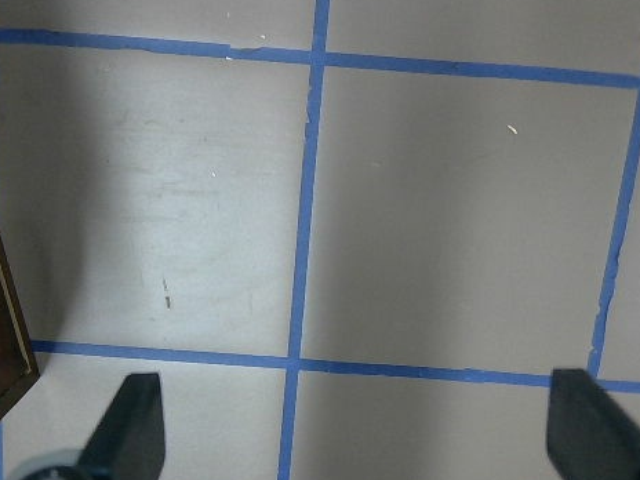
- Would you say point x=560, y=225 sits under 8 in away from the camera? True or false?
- false
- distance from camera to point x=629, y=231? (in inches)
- approx. 19.6 in
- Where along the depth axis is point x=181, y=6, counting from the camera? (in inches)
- approx. 17.8 in
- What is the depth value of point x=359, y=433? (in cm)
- approx. 53.0 cm
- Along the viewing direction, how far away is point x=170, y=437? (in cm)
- approx. 52.6 cm
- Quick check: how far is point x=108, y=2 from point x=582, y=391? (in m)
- approx. 0.426 m
